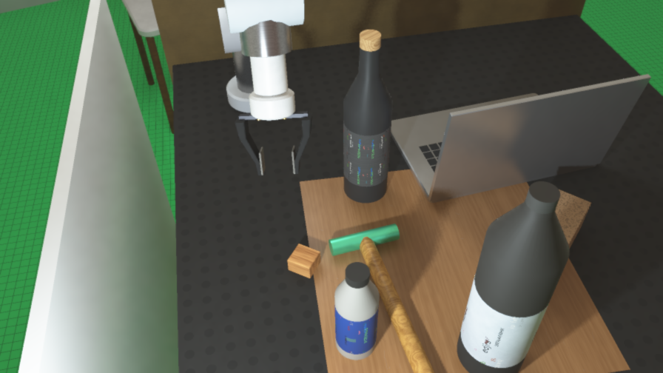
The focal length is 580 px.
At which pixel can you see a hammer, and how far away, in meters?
(385, 288), 0.835 meters

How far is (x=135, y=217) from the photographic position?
115.2 centimetres

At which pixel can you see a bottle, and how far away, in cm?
(367, 126), 87.3 cm

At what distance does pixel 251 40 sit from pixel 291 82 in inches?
21.72

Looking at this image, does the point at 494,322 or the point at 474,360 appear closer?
the point at 494,322

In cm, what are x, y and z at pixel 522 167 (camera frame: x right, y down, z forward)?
(32.3, -3.2, 97.7)

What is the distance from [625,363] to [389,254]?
35.6 cm

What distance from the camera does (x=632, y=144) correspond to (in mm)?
1088

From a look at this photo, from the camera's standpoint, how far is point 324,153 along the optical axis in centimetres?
108.5

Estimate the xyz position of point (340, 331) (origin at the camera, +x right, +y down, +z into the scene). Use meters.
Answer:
(0.012, 0.188, 0.748)

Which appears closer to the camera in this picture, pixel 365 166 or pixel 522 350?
pixel 522 350

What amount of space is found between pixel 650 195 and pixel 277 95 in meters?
0.680

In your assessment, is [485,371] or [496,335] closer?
[496,335]

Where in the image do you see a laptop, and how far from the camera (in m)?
(514,138), 0.904 m

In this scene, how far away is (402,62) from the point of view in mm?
1301

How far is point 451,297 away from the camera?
852mm

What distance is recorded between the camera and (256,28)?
694 mm

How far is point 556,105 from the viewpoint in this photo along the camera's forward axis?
2.849ft

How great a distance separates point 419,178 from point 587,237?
0.288 metres

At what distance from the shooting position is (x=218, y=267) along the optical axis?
0.898 metres

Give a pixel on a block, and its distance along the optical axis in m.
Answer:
(304,260), 0.872 m
